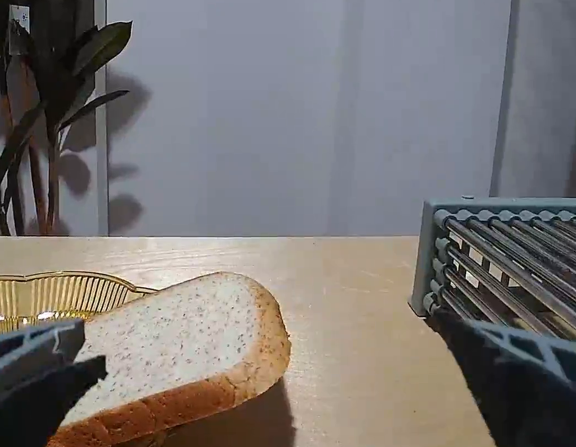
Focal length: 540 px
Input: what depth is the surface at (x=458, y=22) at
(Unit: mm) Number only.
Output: 1613
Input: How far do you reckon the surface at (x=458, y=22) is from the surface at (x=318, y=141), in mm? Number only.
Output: 595
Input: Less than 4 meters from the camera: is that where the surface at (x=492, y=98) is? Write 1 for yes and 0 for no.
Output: 1
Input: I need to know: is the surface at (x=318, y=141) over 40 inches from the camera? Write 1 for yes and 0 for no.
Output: 1
